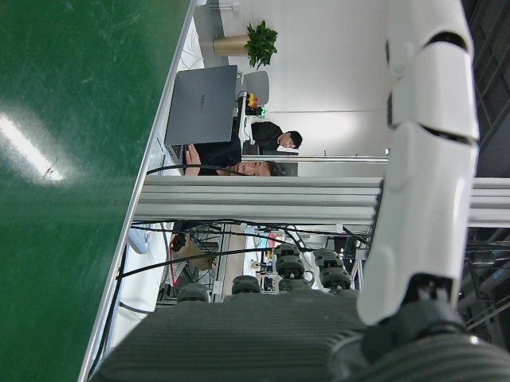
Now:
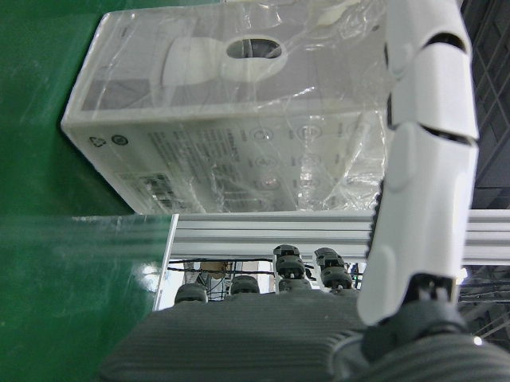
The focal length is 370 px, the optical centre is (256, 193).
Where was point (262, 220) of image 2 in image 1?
[229, 186]
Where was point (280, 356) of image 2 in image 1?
on the gripper
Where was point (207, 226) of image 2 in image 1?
[179, 190]
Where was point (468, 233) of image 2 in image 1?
hidden
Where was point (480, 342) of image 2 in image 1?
on the gripper
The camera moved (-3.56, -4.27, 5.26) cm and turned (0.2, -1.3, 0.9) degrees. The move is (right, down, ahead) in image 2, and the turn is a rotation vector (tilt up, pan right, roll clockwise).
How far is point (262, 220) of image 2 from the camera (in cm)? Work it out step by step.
Same point in image 1: (229, 186)
Lens distortion: small
With the camera's turn undone = (229, 186) rotated by (-0.2, 1.3, -0.9) degrees = (237, 188)
Disparity in y = 188 - 220 = -32 px
Pixels from centre = 188 - 193 = -5 px
Depth = (focal length · move down - pixels from centre · move ahead) / disparity = (370 · (-4.27) - (-5) · 5.26) / (-32) = (-1579.9 - (-26.3)) / (-32) = -1553.6 / (-32) = 48.5 cm
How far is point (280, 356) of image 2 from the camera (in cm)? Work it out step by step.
Same point in image 1: it moves with the camera, so can't triangulate
Estimated depth ≈ 14.1 cm
